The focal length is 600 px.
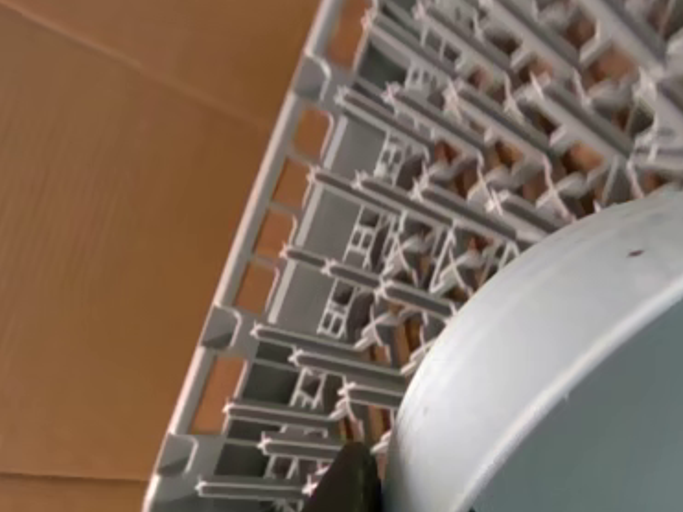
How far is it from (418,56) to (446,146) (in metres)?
0.064

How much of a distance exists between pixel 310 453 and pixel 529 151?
0.251 meters

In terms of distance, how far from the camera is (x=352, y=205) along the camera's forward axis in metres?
0.460

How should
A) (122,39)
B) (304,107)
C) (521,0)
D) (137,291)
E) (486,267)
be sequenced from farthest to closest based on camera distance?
(137,291)
(122,39)
(304,107)
(521,0)
(486,267)

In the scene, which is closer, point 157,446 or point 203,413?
point 203,413

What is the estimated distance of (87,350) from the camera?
567 mm

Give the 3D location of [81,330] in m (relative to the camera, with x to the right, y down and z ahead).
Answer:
(-0.236, 0.068, 0.561)

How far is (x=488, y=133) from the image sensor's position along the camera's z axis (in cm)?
37.6

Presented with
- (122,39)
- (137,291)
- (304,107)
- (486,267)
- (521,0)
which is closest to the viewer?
(486,267)

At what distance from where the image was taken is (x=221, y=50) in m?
0.577

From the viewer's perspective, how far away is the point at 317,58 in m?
0.430

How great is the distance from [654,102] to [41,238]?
1.609 ft

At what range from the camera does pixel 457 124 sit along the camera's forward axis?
37.9 cm

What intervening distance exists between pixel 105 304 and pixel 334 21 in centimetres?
33.1

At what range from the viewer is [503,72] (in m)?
0.372

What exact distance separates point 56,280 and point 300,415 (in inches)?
10.67

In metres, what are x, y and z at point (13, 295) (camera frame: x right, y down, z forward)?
(-0.279, 0.034, 0.527)

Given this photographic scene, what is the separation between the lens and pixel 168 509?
0.425m

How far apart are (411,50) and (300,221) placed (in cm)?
14.3

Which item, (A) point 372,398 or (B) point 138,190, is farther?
(B) point 138,190

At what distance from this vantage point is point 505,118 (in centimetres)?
33.3

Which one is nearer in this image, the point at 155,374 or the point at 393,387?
the point at 393,387

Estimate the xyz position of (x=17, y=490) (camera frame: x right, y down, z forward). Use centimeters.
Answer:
(-29.4, 21.4, 55.7)
